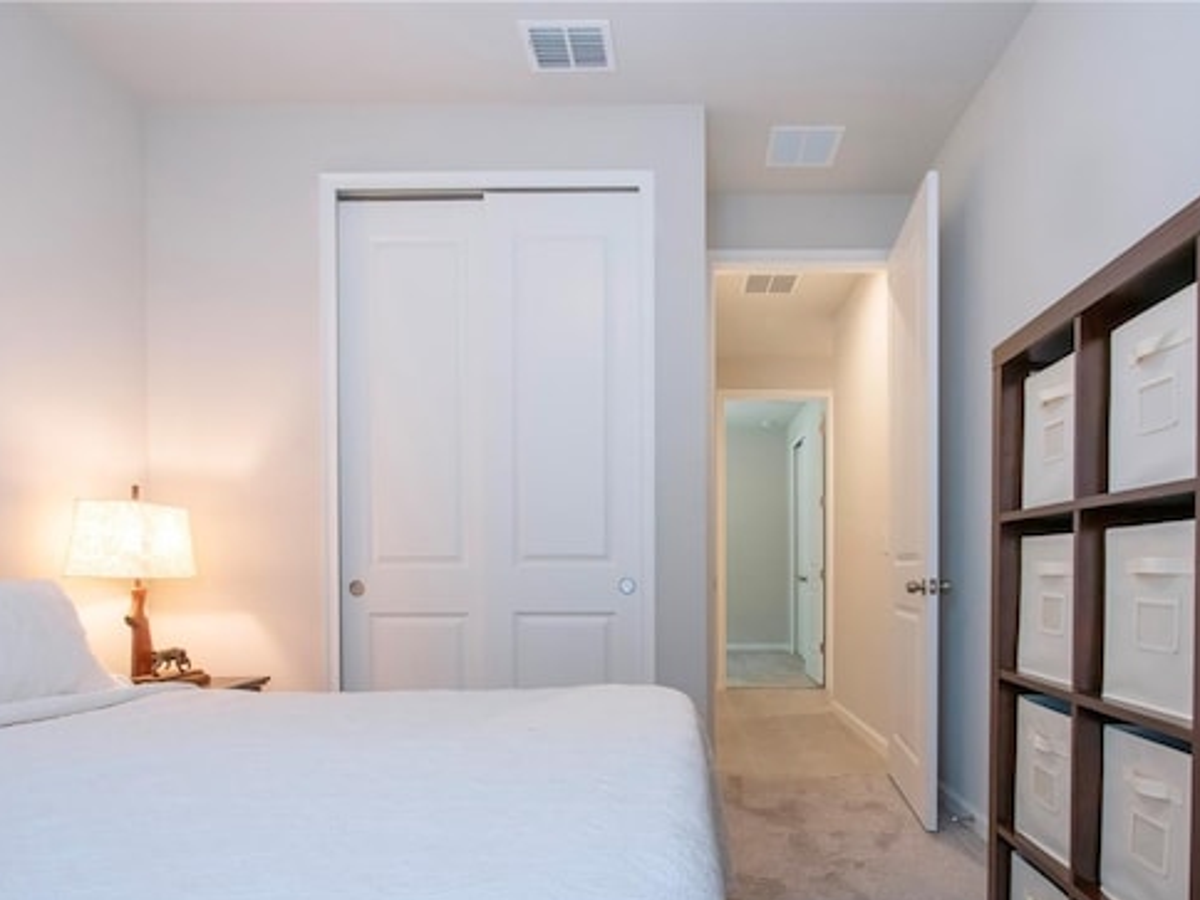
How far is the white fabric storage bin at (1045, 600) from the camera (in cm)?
144.2
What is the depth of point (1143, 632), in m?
1.10
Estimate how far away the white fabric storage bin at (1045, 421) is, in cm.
142.9
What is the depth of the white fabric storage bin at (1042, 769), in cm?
144.7
